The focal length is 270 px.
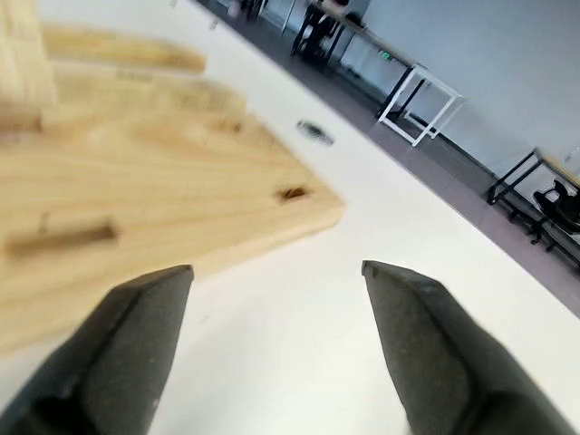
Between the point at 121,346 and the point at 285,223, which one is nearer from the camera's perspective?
the point at 121,346

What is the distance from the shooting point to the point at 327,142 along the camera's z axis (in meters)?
0.383

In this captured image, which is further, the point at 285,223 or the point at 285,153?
the point at 285,153

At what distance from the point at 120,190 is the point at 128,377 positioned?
13.0 cm

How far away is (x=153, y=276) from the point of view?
80 mm

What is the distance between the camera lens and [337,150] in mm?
380

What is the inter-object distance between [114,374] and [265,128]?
0.274m

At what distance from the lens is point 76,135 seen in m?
0.174

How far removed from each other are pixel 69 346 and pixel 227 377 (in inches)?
3.82

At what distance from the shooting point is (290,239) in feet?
0.709

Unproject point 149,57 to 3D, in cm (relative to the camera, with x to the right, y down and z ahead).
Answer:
(-15.2, -20.5, 30.8)

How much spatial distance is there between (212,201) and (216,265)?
46 millimetres

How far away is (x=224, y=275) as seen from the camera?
0.176 meters

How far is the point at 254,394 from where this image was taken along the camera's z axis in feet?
0.457

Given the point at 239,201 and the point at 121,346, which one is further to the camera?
the point at 239,201

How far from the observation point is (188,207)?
0.570ft

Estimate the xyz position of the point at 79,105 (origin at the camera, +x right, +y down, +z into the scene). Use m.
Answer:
(-0.144, -0.095, 0.192)

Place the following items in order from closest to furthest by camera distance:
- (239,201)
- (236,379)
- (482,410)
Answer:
1. (482,410)
2. (236,379)
3. (239,201)

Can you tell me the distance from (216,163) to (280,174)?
5.7 centimetres

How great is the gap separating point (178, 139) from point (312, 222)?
12.4 centimetres

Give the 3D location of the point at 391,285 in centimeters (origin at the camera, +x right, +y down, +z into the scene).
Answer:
(3.1, 1.3, 8.1)

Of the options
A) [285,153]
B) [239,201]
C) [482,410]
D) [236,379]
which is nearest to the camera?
[482,410]

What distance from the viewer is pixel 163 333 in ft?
0.264
